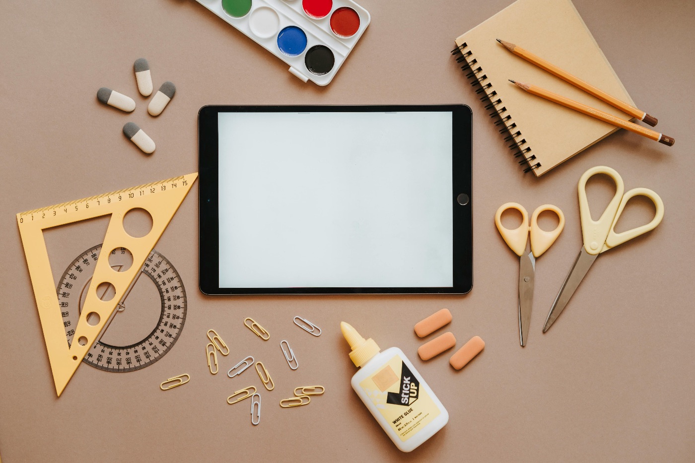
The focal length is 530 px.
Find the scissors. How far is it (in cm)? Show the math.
Position in the image: (599, 233)
Edges: (543, 331), (633, 189)
Apparent size = √((633 - 543)² + (331 - 189)²) = 168 px
Physical size ≈ 15.3 cm
Distance from the camera = focal length · physical size / apparent size = 530 · 15.3 / 168 = 48.3 cm
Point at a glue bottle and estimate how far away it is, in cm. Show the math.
Position in the image: (394, 393)
Edges: (340, 322), (428, 437)
Apparent size = √((428 - 340)² + (437 - 322)²) = 145 px
Physical size ≈ 12.8 cm
Distance from the camera = focal length · physical size / apparent size = 530 · 12.8 / 145 = 46.8 cm
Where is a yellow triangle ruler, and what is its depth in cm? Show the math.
Position in the image: (112, 240)
Edges: (46, 346), (156, 181)
Apparent size = √((156 - 46)² + (346 - 181)²) = 198 px
Physical size ≈ 18.3 cm
Distance from the camera = focal length · physical size / apparent size = 530 · 18.3 / 198 = 49.0 cm
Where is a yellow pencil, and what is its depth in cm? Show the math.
Position in the image: (595, 113)
Edges: (509, 80), (672, 142)
Apparent size = √((672 - 509)² + (142 - 80)²) = 174 px
Physical size ≈ 15.5 cm
Distance from the camera = focal length · physical size / apparent size = 530 · 15.5 / 174 = 47.2 cm
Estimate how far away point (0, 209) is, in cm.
49.2
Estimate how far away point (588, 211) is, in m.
0.48
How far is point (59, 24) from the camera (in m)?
0.49
